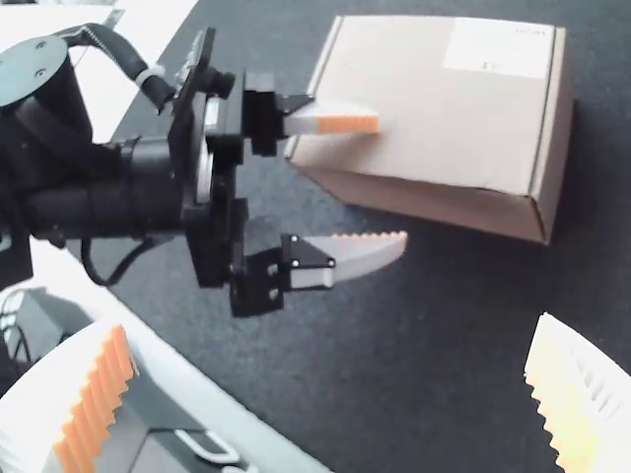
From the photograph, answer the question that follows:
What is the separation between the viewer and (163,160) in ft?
0.860

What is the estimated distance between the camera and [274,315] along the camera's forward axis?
0.438 meters

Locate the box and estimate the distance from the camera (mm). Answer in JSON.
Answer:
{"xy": [434, 109], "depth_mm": 316}

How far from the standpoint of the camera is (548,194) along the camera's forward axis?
0.307 m

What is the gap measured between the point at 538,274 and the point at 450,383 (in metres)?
0.097

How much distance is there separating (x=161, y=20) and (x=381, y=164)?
493mm

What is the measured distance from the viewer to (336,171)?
1.132 ft

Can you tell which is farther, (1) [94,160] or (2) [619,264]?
(2) [619,264]

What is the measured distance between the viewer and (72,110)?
237mm

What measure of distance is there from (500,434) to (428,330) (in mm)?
93

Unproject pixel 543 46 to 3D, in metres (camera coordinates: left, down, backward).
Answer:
(-0.137, -0.125, -0.289)

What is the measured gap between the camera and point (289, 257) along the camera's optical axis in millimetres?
276

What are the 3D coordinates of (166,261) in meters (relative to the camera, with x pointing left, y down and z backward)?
(0.153, 0.013, -0.514)

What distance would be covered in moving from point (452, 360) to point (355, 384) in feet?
0.244

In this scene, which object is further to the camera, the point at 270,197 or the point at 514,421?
the point at 270,197

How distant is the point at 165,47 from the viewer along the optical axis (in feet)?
2.050

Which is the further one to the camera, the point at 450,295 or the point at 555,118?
the point at 450,295

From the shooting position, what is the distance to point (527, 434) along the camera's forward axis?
31.7 centimetres
